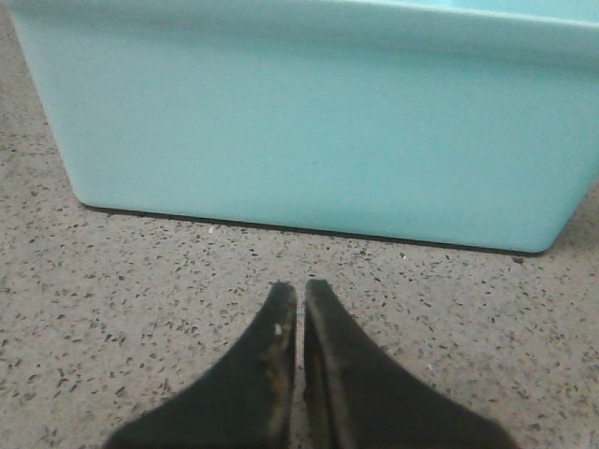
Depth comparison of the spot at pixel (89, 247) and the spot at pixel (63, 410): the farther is the spot at pixel (89, 247).
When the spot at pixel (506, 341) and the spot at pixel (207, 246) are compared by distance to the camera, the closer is the spot at pixel (506, 341).
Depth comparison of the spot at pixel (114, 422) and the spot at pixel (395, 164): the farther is the spot at pixel (395, 164).
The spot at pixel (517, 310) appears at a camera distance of 7.5 inches.
